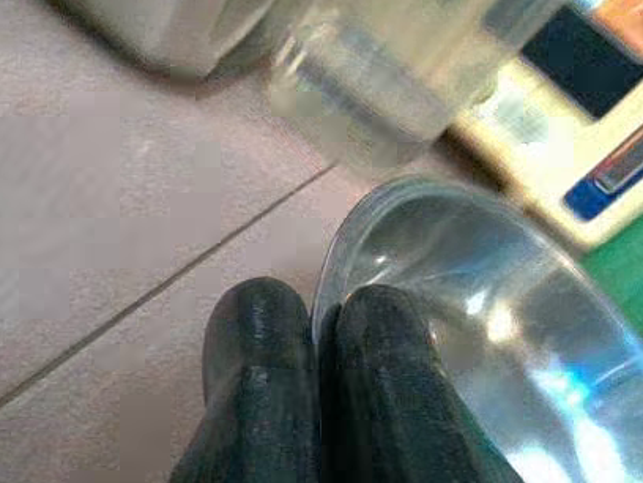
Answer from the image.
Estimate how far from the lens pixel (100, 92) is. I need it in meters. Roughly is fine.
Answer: 0.22m
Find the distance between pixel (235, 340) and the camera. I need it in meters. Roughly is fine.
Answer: 0.08m
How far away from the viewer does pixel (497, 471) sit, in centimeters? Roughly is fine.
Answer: 6cm
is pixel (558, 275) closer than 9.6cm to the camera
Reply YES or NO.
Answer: NO
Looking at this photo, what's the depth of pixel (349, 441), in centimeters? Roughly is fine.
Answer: 7cm
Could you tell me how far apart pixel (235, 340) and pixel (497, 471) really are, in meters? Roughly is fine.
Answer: 0.04m
